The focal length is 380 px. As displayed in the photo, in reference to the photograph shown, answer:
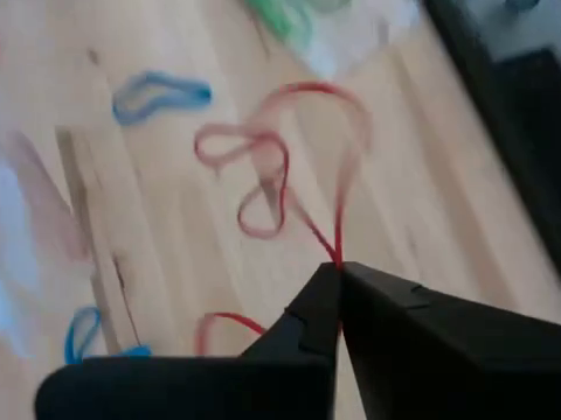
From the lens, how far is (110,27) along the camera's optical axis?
0.31m

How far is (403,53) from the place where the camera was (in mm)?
366

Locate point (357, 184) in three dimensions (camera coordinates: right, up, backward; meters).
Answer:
(0.064, 0.021, -0.313)

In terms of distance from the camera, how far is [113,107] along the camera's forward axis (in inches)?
11.50

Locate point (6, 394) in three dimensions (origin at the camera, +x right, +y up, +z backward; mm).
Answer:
(-160, -109, -227)

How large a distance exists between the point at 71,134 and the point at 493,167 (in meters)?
0.36

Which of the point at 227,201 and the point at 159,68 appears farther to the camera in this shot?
the point at 159,68

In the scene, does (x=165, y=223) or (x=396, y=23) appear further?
(x=396, y=23)

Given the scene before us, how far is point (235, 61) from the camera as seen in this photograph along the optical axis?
0.33 metres

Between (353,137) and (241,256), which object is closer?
(241,256)

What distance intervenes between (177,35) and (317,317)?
0.32m

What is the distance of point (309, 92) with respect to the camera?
0.33 m

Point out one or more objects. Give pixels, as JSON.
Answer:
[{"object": "red rubber band", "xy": [286, 165]}]

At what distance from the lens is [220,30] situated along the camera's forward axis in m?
0.33

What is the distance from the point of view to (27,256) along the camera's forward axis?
9.88 inches

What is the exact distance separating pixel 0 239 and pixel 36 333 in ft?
0.21

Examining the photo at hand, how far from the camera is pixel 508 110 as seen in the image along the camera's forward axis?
1.154ft

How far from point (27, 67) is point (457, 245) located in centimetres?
36.6
